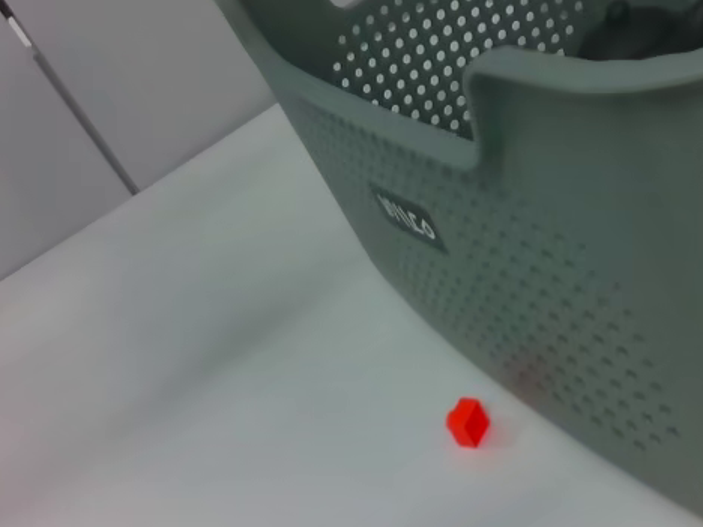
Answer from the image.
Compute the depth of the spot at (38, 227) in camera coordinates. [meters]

0.746 meters.

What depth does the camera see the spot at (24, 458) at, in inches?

21.3 inches.

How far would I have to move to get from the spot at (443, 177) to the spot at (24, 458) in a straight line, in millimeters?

361 millimeters.

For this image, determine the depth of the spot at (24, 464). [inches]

21.1 inches.

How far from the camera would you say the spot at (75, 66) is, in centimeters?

71.7 centimeters.

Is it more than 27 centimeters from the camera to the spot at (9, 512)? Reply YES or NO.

YES.

